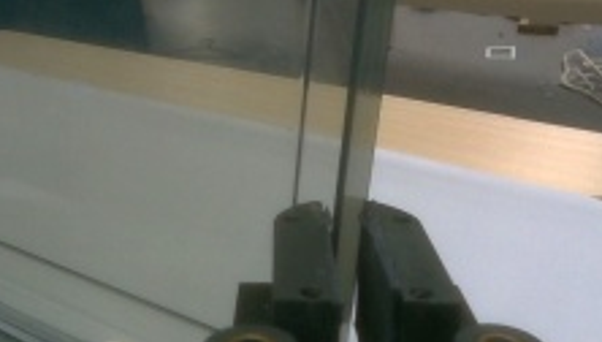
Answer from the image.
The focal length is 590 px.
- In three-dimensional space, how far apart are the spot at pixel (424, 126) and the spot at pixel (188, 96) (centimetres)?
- ~24.2 cm
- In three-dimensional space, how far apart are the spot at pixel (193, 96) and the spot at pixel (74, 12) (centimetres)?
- ~3.6 cm
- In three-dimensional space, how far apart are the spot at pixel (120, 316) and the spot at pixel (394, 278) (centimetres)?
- ~7.7 cm
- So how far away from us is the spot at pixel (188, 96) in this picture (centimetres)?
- Close to 11.2 cm.
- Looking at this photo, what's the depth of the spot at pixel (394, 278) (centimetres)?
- Depth: 7.9 cm.
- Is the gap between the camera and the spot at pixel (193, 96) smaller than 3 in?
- no
